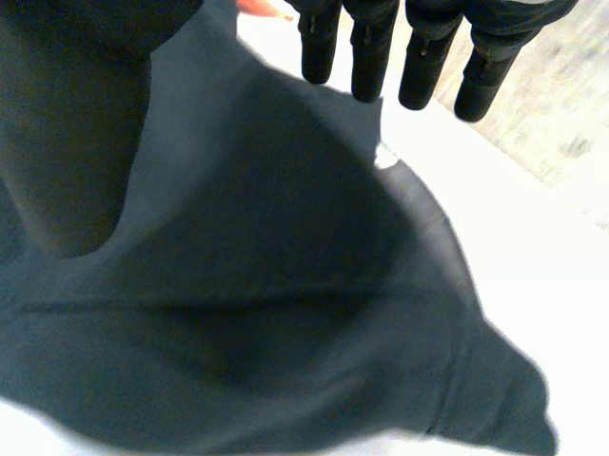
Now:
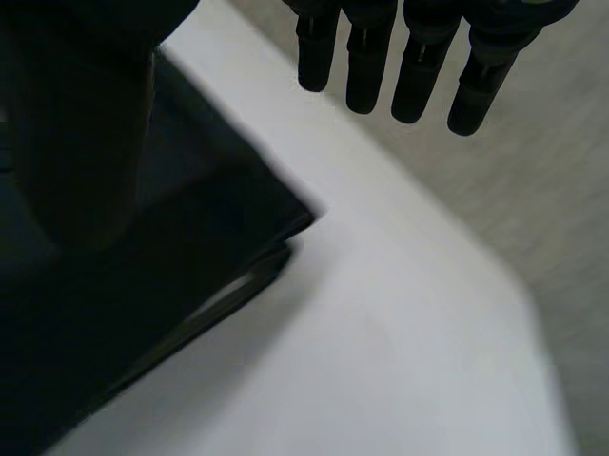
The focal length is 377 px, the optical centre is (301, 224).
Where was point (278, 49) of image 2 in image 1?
[468, 126]
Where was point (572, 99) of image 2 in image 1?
out of view
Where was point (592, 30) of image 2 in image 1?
out of view
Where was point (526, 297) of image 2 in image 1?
out of view
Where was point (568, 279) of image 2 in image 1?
out of view
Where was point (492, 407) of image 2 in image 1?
out of view
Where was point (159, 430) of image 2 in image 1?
out of view
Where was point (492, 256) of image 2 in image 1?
out of view
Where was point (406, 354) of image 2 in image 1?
out of view
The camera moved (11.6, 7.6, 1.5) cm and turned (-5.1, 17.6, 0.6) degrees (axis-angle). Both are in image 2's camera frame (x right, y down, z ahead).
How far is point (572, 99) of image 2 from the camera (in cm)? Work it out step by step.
In image 1: out of view, so can't triangulate
Depth by eye ≈ 50.3 cm
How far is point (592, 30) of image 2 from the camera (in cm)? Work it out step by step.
In image 1: out of view, so can't triangulate
Depth by eye ≈ 47.0 cm
